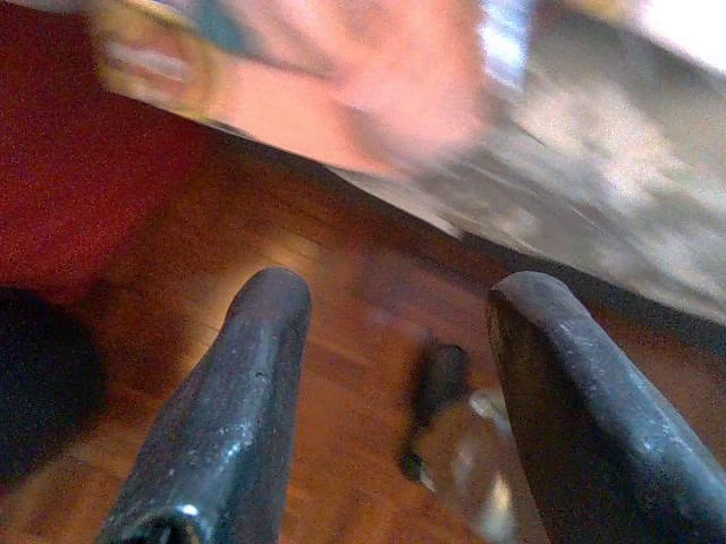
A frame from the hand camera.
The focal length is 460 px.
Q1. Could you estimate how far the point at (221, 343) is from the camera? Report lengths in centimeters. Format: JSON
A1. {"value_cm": 7.1}

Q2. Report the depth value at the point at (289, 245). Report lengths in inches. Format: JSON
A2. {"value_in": 26.4}

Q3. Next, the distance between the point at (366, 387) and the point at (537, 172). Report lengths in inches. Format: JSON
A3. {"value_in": 16.9}

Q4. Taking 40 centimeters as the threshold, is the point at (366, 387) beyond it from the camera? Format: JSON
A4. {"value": true}

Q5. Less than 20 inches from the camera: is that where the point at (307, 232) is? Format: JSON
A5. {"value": false}

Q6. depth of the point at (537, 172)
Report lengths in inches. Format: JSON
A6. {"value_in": 12.7}

